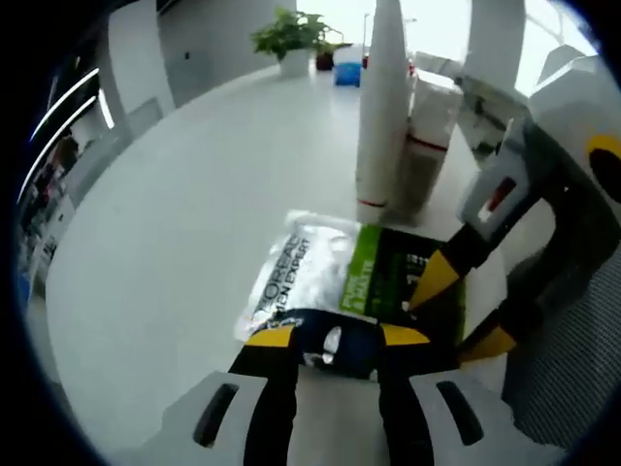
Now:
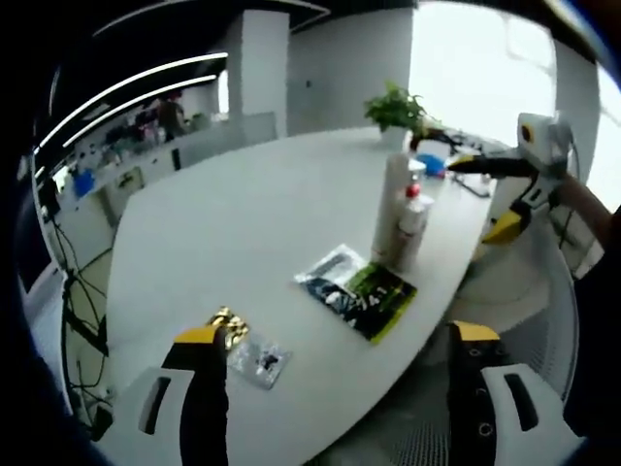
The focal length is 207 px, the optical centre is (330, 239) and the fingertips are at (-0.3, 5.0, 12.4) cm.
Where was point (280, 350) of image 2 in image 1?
out of view
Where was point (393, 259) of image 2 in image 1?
[402, 207]
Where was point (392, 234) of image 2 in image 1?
[398, 161]
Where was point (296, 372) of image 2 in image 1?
out of view
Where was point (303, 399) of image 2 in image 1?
out of view
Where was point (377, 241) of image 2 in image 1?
[372, 184]
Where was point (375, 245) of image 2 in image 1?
[364, 192]
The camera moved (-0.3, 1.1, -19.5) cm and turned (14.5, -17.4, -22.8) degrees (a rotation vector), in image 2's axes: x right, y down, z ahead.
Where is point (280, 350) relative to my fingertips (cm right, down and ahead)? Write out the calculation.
Same point in image 1: out of view, so can't triangulate
Depth ~ 22.6 cm
Right of the camera ~ -6.3 cm
Down from the camera ~ 13.9 cm
From the fingertips = (right, down, depth) - fingertips = (-6.3, 13.9, 22.6) - (-0.3, 5.0, 12.4) = (-6.0, 8.9, 10.2) cm
If I closed now, would that point be between the fingertips? no
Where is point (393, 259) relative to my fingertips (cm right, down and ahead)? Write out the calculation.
Same point in image 1: (402, 207)
Lens distortion: small
With the camera's turn undone = (402, 207) rotated by (-14.5, 17.4, 22.8) degrees = (481, 308)
Shift in x = 481 - 393 = 88 px
Pixels from centre = 481 - 330 = 151 px
Depth = (focal length * move right - pixels from centre * move ahead) / shift = (207 * (-0.3) - 151 * (-19.5)) / 88 = (-62.1 - (-2944.5)) / 88 = 2882.4 / 88 = 32.8 cm
Right of the camera ~ 10.4 cm
Down from the camera ~ 3.4 cm
From the fingertips = (right, down, depth) - fingertips = (10.4, 3.4, 32.8) - (-0.3, 5.0, 12.4) = (10.7, -1.6, 20.4) cm
If I closed now, would that point be between the fingertips? no
